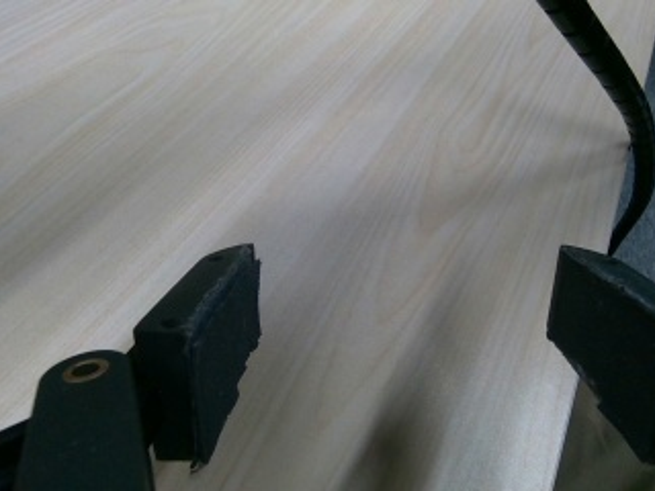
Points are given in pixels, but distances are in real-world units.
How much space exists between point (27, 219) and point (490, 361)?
178 millimetres

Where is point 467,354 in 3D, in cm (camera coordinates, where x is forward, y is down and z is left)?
(14.7, 3.7, -4.8)

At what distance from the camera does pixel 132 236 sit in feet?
0.572

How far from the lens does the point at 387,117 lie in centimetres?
21.1

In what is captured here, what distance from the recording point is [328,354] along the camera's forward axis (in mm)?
148

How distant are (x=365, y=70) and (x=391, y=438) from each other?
0.179 meters

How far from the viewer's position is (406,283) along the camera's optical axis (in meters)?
0.162

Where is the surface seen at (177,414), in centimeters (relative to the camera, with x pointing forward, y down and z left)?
(7.2, 2.6, 2.3)

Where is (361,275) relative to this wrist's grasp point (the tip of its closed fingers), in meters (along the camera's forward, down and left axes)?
(0.052, 0.003, 0.007)

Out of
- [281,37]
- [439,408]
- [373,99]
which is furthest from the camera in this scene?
[281,37]

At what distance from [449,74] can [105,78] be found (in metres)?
0.172

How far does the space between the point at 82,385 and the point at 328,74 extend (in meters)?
0.198

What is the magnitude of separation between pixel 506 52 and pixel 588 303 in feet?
0.677

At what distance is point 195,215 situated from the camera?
180 millimetres

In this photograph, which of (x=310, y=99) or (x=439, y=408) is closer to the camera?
(x=439, y=408)

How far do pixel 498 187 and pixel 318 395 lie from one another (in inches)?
4.57

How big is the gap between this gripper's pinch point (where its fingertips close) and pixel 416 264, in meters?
0.056

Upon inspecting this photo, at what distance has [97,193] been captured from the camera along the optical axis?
0.185 metres

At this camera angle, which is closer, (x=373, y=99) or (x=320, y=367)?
(x=320, y=367)

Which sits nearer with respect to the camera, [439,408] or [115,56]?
[439,408]

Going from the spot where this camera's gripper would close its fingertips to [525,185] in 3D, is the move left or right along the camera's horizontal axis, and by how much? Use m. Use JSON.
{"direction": "right", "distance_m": 0.067}

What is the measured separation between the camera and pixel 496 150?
200 millimetres

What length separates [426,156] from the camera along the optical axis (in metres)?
0.198

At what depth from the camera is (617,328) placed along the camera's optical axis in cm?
7.5

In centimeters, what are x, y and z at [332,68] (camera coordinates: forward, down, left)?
(23.2, -9.2, -0.3)

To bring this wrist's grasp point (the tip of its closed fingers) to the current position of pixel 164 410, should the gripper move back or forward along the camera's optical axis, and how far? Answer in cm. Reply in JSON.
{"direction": "back", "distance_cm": 4.1}

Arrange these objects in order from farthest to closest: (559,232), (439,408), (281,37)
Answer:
(281,37)
(559,232)
(439,408)
